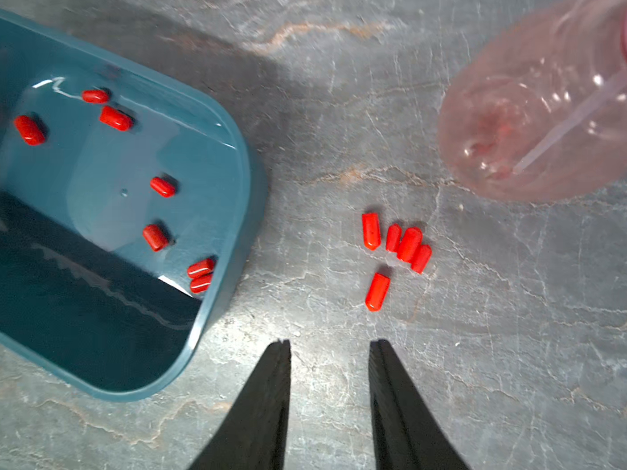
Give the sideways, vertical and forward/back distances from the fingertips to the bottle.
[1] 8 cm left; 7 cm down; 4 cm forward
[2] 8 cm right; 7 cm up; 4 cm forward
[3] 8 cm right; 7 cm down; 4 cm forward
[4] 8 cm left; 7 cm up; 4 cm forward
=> 2
